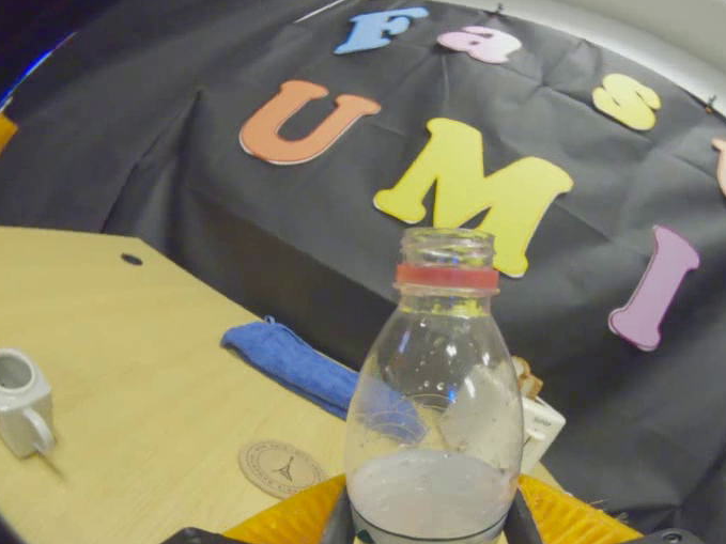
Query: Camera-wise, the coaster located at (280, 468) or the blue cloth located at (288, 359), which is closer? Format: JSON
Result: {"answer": "coaster"}
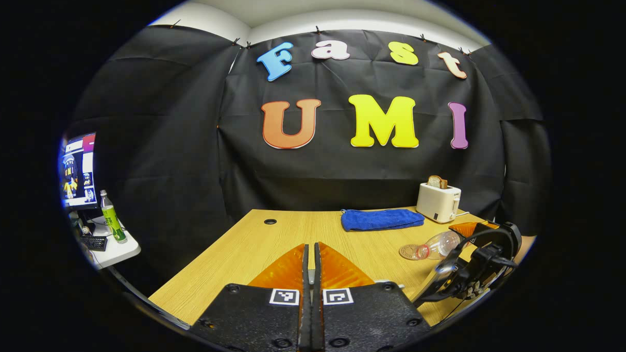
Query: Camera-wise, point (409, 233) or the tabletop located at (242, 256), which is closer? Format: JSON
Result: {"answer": "tabletop located at (242, 256)"}
